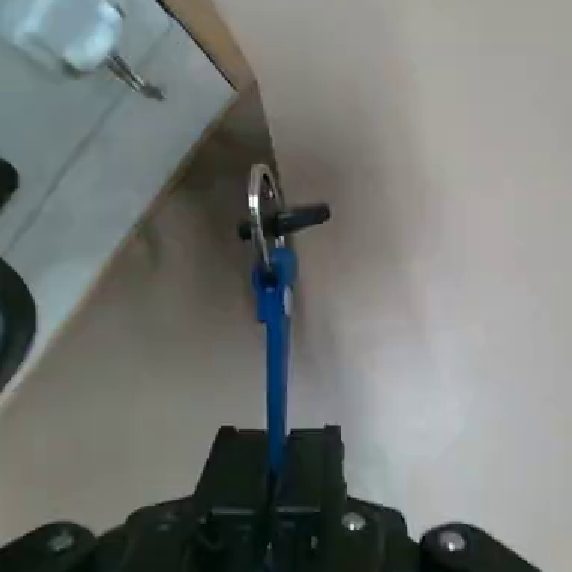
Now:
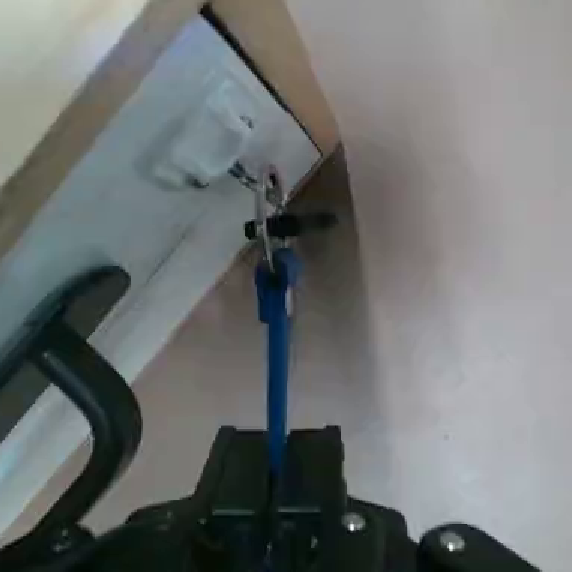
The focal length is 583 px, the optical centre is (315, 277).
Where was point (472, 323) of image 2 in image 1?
[391, 248]
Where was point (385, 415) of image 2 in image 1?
[314, 344]
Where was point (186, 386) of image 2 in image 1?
[117, 332]
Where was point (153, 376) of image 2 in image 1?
[83, 324]
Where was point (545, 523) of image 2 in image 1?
[473, 435]
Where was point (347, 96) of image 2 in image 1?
[256, 32]
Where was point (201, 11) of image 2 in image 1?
out of view
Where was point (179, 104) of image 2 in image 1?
out of view
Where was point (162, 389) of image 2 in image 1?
[93, 337]
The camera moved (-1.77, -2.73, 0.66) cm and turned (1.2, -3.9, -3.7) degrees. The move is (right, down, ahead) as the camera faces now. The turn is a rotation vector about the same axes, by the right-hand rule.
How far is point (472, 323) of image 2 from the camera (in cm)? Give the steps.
Same point in image 1: (391, 248)
Lens distortion: small
With the camera's turn undone = (391, 248) rotated by (-1.2, 3.9, 3.7) degrees = (433, 266)
Disparity in y = 266 − 323 = -57 px
Pixels from centre = 266 − 277 = -11 px
Depth = (focal length × move down − pixels from centre × move ahead) / disparity = (583 × (-2.73) − (-11) × 0.66) / (-57) = (-1591.59 − (-7.26)) / (-57) = -1584.33 / (-57) = 27.8 cm
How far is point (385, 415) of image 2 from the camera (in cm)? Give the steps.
Same point in image 1: (314, 344)
Lens distortion: small
With the camera's turn undone = (314, 344) rotated by (-1.2, 3.9, 3.7) degrees = (349, 358)
Disparity in y = 358 − 415 = -57 px
Pixels from centre = 358 − 277 = 81 px
Depth = (focal length × move down − pixels from centre × move ahead) / disparity = (583 × (-2.73) − 81 × 0.66) / (-57) = (-1591.59 − 53.46) / (-57) = -1645.05 / (-57) = 28.9 cm
